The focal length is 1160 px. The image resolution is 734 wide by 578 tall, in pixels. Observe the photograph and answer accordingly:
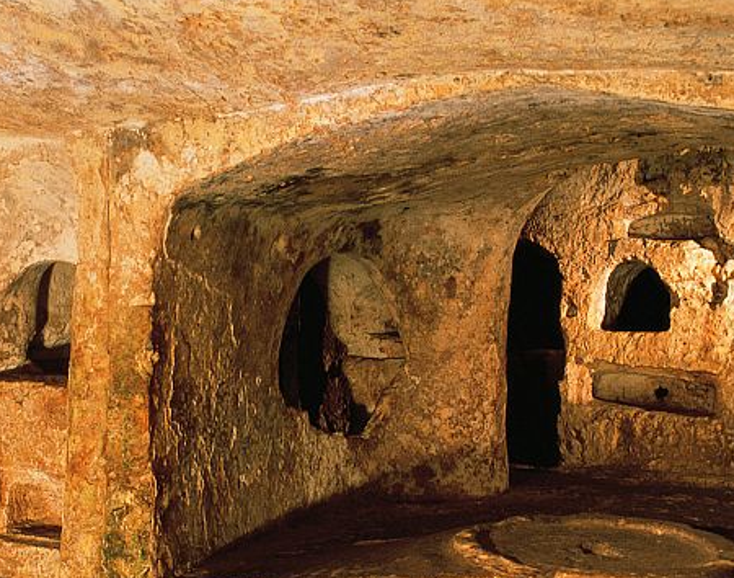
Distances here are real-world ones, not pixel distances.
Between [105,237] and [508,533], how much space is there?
1.93 meters

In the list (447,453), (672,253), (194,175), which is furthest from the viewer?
(672,253)

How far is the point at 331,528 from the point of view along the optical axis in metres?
5.42

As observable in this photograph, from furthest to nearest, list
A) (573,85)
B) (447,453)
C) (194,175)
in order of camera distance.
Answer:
(447,453) → (194,175) → (573,85)

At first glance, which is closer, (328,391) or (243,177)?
(243,177)

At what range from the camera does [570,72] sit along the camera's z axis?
11.9ft

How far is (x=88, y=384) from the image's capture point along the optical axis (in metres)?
4.39

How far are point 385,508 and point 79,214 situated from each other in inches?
94.0

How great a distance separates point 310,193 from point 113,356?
1.10m

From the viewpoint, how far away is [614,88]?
362cm

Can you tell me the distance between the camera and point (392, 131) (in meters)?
4.10

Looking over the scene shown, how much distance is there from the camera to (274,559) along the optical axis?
4.73m

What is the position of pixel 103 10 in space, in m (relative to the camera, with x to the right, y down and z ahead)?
(-0.72, -0.75, 3.16)

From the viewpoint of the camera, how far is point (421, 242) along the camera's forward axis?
6.35 meters

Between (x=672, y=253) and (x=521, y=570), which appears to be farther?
(x=672, y=253)

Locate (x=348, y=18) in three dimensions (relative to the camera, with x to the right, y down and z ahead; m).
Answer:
(-0.05, -0.71, 3.13)

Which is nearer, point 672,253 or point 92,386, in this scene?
point 92,386

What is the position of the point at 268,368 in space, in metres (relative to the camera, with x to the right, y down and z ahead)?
(-0.46, 0.37, 5.36)

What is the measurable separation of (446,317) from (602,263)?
2067mm

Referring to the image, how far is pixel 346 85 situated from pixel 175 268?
1133 mm

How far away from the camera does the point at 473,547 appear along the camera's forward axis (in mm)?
4247

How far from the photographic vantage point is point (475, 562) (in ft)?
13.4

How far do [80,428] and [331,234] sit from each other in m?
1.85
